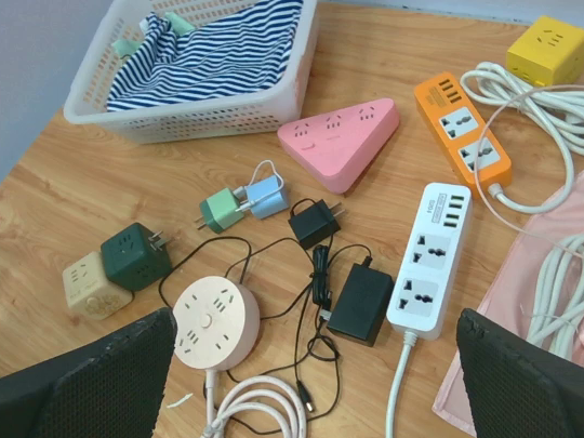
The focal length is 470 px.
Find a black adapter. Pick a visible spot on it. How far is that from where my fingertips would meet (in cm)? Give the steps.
Where the fingertips would meet: pixel (315, 318), depth ≈ 14.9 cm
Black adapter: pixel (359, 314), depth ≈ 45.2 cm
Ahead = object depth - fingertip depth = 45.2 - 14.9 = 30.3 cm
Right of the fingertips ≈ 3.0 cm
Down from the fingertips ≈ 3.6 cm
Total distance = √(ahead² + right² + down²) = √(30.3² + 3.0² + 3.6²) = 30.7 cm
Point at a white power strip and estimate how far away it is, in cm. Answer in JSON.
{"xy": [423, 289], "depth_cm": 44.4}
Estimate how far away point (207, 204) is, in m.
0.58
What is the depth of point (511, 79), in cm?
49.4
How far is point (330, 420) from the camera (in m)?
0.45
